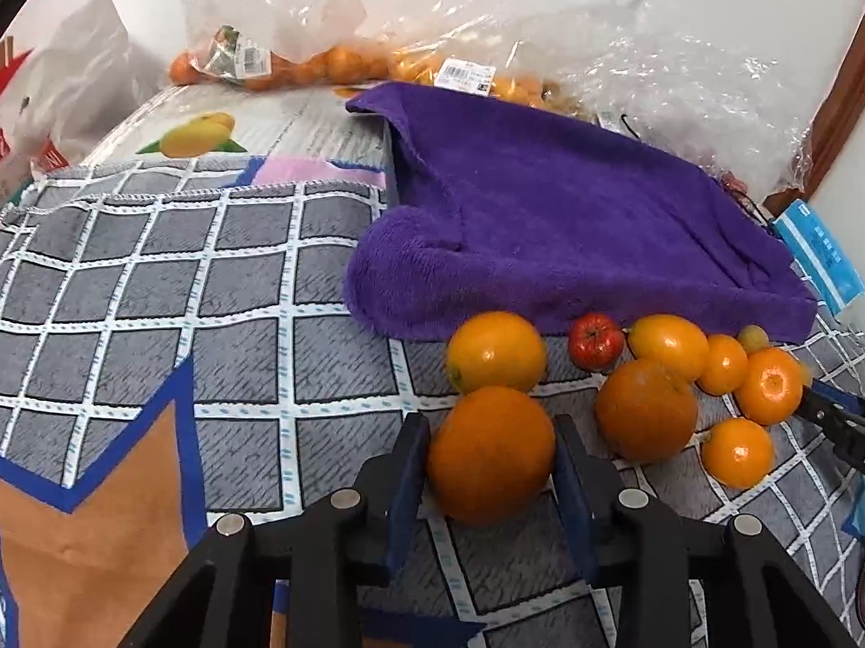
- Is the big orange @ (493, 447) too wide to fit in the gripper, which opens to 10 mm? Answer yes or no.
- Yes.
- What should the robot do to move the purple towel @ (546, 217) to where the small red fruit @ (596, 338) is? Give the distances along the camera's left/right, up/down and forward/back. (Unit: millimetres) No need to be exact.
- 9 mm to the right, then 72 mm down, then 77 mm back.
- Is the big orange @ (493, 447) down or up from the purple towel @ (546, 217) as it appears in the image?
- Down.
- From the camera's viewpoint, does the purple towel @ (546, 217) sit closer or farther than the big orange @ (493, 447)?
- Farther.
